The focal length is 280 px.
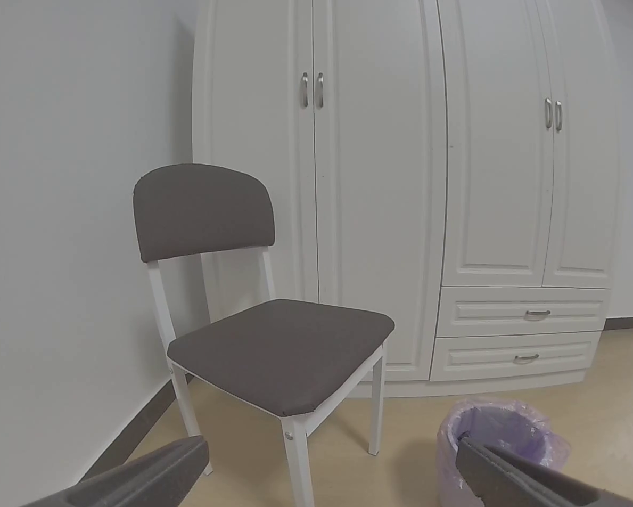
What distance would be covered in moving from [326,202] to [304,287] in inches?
10.86

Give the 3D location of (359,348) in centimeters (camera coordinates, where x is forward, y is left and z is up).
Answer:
(47.0, -7.7, -16.8)

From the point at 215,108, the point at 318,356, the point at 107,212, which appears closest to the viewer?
the point at 318,356

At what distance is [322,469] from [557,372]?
1034mm

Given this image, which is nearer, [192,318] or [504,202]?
[504,202]

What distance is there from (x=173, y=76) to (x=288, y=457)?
140.3 cm

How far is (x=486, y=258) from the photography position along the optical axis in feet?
2.67

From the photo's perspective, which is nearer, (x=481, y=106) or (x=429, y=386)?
(x=481, y=106)

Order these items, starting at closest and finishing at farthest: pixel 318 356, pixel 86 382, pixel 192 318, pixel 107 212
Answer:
pixel 318 356 < pixel 86 382 < pixel 107 212 < pixel 192 318

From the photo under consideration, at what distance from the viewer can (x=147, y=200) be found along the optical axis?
508mm

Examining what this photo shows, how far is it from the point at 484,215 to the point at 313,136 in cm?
58.5

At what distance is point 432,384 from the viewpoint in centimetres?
89.8

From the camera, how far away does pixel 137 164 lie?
2.866 ft

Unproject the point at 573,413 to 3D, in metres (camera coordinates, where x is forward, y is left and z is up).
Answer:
(0.662, -0.969, -0.553)

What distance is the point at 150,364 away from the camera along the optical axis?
2.808ft

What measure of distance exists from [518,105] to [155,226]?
1081 mm

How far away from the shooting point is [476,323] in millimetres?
846

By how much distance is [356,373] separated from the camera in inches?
18.64

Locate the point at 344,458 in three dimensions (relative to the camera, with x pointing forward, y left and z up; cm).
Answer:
(65.1, -7.5, -58.2)

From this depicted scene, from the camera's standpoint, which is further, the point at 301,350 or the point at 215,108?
the point at 215,108

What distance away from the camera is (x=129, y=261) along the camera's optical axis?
32.46 inches

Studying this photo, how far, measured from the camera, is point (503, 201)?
0.79 metres

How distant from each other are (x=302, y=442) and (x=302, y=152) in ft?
2.49
